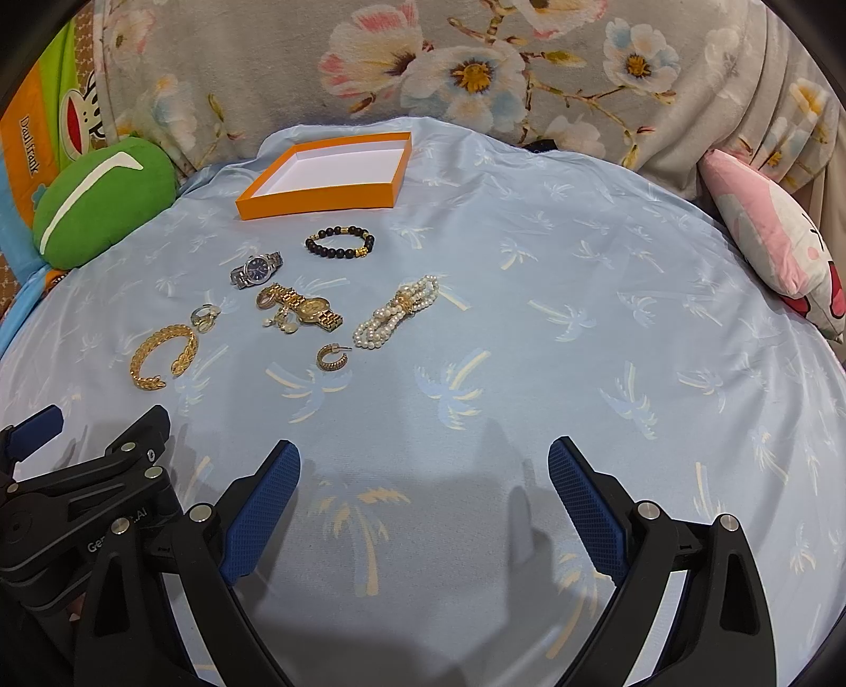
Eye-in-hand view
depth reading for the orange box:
0.411 meters.
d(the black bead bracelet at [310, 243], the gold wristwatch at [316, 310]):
0.106 meters.
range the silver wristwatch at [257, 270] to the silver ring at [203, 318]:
0.061 meters.
